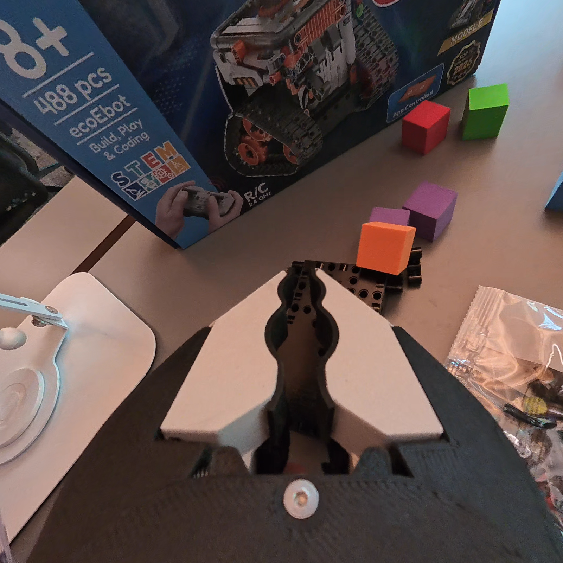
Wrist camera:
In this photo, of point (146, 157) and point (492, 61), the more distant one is point (492, 61).
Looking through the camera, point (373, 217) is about 19.1 cm away.
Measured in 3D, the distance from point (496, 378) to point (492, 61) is 28.8 cm.
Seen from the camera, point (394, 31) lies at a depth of 19.9 cm.
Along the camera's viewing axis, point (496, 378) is 13.6 cm out.
